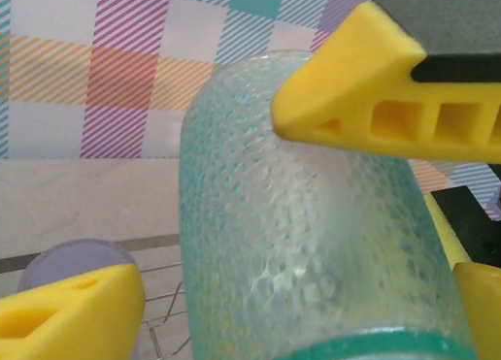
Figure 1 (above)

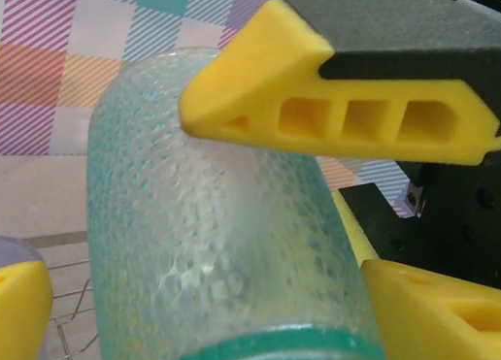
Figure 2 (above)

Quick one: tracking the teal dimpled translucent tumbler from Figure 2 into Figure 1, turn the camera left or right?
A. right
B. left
A. right
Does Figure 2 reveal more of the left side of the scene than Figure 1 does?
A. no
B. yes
A. no
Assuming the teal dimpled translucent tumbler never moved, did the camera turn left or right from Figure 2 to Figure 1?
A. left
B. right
A. left
